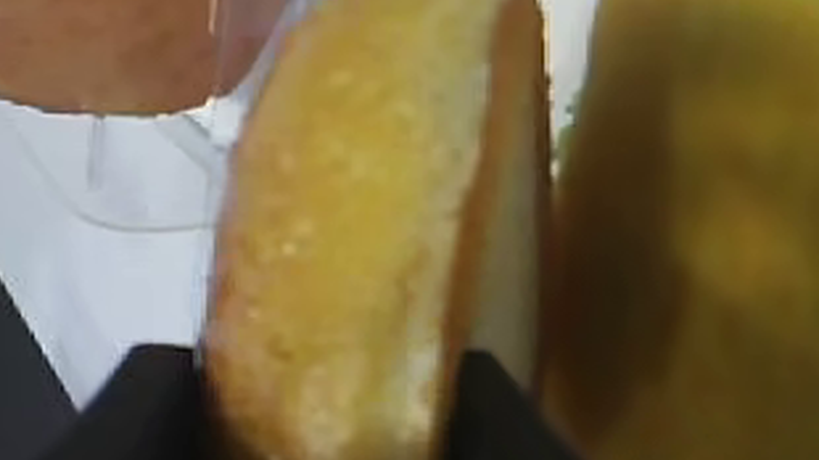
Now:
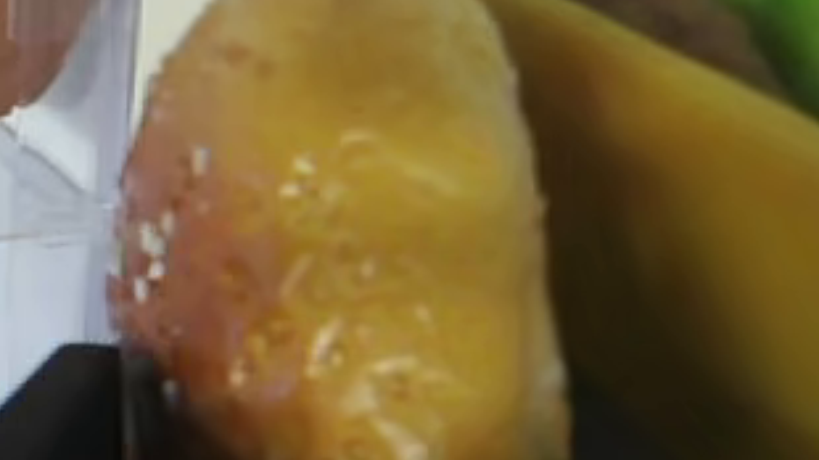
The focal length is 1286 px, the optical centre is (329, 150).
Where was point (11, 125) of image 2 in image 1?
[201, 116]
